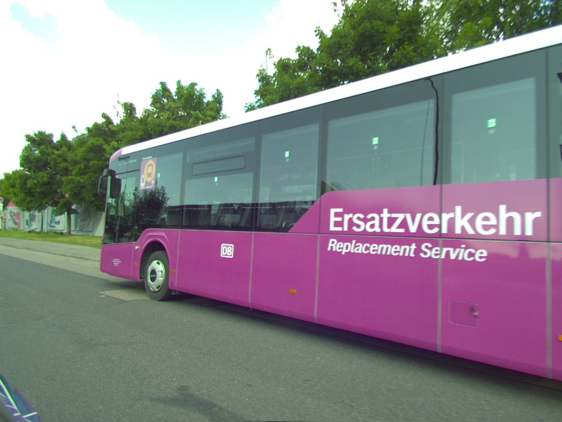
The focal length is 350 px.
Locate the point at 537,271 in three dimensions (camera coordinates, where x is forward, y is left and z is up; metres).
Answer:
(2.92, -2.13, -0.49)

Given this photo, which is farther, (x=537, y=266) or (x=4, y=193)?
(x=4, y=193)

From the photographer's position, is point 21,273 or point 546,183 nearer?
point 546,183

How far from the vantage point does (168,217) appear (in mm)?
6968

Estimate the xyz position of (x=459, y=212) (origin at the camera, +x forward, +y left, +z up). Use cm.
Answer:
(337, -171, -1)

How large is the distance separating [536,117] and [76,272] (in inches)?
463

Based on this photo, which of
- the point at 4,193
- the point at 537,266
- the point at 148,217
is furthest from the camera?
the point at 4,193

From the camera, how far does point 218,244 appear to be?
5608 millimetres

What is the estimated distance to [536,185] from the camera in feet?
9.80

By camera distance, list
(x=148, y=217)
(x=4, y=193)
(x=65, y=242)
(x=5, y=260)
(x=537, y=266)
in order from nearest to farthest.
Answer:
(x=537, y=266) → (x=148, y=217) → (x=5, y=260) → (x=65, y=242) → (x=4, y=193)

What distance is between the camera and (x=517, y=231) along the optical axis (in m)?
3.06

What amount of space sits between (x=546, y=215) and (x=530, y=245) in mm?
273

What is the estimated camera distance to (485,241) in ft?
10.5

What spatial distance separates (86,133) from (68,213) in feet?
31.8

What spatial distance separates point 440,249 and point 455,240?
0.51ft

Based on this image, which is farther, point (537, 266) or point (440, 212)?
point (440, 212)

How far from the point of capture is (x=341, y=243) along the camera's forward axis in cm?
415

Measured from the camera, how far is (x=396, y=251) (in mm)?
3724

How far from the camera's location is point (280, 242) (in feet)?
15.7

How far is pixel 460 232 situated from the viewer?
3.33 metres

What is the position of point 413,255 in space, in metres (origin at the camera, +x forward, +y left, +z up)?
(3.58, -1.35, -0.44)

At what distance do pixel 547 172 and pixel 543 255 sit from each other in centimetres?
67

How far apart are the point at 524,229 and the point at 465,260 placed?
1.78 feet
